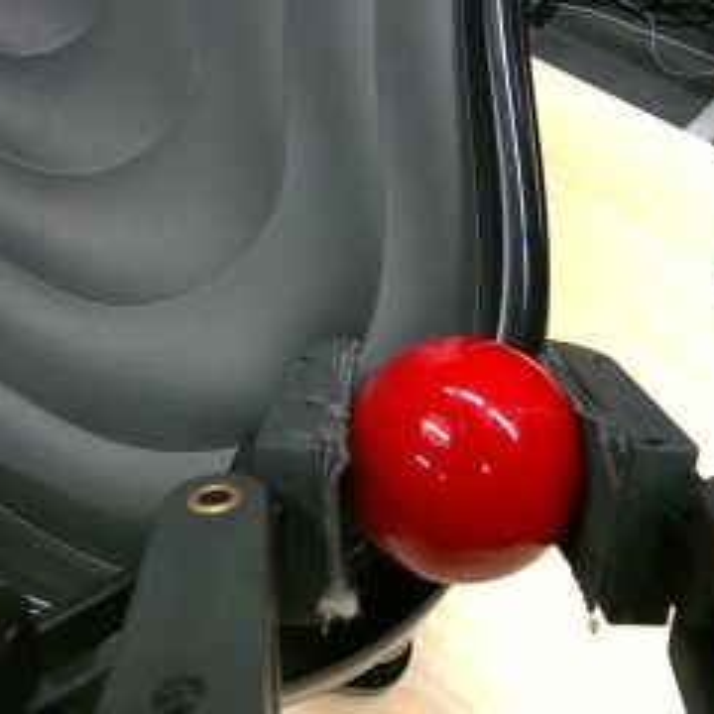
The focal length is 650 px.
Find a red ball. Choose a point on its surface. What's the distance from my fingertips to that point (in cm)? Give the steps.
Where the fingertips would meet: pixel (439, 394), depth ≈ 11.2 cm
Red ball: pixel (465, 450), depth ≈ 8.2 cm
Forward = object depth - fingertip depth = 8.2 - 11.2 = -3.0 cm
Right of the fingertips ≈ 0.1 cm
Down from the fingertips ≈ 0.5 cm
Distance = sqrt(forward^2 + right^2 + down^2) = sqrt((-3.0)^2 + 0.1^2 + 0.5^2) = 3.0 cm
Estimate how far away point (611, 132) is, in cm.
36.4
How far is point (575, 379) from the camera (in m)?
0.094
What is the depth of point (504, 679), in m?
0.198
